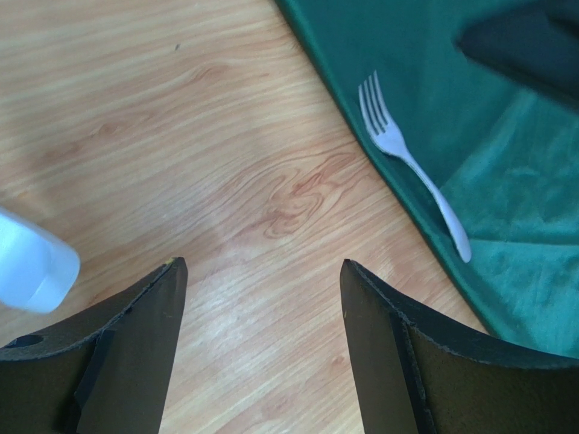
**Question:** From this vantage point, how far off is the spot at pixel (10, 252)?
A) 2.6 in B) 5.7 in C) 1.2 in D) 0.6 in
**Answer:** B

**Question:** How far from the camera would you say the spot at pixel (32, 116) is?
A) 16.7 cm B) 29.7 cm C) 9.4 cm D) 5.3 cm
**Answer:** A

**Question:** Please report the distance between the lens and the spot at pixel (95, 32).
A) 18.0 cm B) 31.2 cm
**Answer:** A

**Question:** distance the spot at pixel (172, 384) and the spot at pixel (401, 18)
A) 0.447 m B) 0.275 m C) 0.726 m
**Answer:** B

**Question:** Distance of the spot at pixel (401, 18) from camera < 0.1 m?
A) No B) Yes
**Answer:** A

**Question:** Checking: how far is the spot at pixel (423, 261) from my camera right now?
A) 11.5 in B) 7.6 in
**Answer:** A

